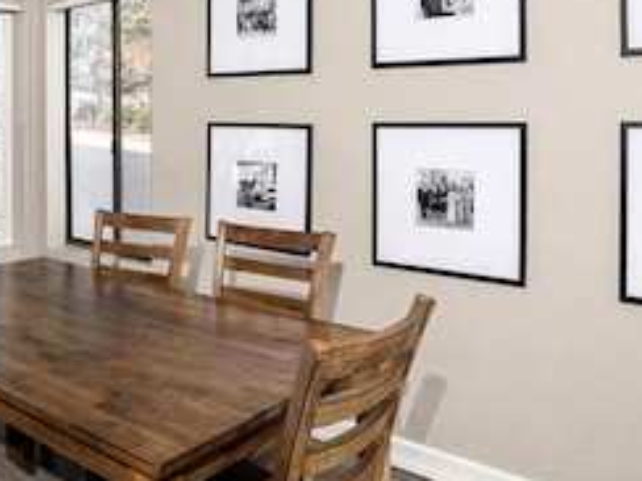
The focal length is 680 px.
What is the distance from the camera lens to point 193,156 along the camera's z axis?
3276mm

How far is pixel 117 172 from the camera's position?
3.76 m

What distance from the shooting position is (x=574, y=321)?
260 cm

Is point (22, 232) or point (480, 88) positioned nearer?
point (480, 88)

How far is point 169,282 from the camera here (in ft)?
8.52

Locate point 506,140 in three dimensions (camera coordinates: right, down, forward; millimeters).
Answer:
(600, -369, 2578)

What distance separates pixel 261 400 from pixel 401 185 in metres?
1.39

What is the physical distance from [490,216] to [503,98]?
1.37 feet

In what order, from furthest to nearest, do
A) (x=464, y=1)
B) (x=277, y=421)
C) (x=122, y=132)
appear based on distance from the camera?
(x=122, y=132)
(x=464, y=1)
(x=277, y=421)

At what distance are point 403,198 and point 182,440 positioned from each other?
1.62 metres

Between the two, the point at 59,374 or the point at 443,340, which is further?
the point at 443,340

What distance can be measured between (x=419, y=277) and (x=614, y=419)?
70 centimetres

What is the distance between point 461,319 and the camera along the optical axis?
2.77 meters

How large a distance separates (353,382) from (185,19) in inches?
90.4

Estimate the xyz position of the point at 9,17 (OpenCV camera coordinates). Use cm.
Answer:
(-189, -136, 368)

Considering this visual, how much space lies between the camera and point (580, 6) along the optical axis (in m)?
2.40

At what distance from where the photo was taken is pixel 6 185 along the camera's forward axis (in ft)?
12.6

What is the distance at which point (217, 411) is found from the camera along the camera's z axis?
1.50m

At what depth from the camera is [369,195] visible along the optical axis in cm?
285

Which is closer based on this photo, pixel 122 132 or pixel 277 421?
pixel 277 421

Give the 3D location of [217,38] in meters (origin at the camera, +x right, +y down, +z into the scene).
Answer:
(-0.49, -0.96, 3.08)

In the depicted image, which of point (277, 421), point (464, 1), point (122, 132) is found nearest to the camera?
point (277, 421)

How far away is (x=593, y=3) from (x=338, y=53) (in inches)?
34.9
